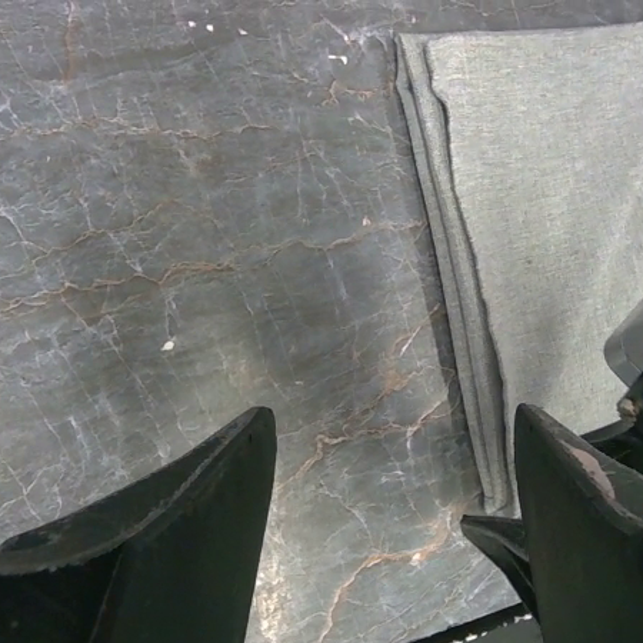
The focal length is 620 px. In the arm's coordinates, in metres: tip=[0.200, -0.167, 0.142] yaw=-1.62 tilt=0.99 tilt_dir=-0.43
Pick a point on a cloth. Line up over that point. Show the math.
Cloth: at (569, 122)
Going straight down, the gripper lands at: (240, 390)
Offset right in the image ≈ 0.189 m
Offset up in the image ≈ 0.147 m
Image right, in the arm's axes = (cos(yaw), sin(yaw)) = (cos(-1.62), sin(-1.62)) = (-0.049, -0.999)
Image up, in the arm's axes = (-sin(yaw), cos(yaw)) = (0.999, -0.049)
Move = offset right × image right + offset up × image up = 0.189 × (-0.049, -0.999) + 0.147 × (0.999, -0.049) = (0.138, -0.196) m
New position = tip + move = (0.200, -0.167) + (0.138, -0.196) = (0.338, -0.363) m
Distance to move = √(0.138² + (-0.196)²) = 0.240 m
Lined up already (within 0.02 m)? 0.240 ≥ 0.02, so no
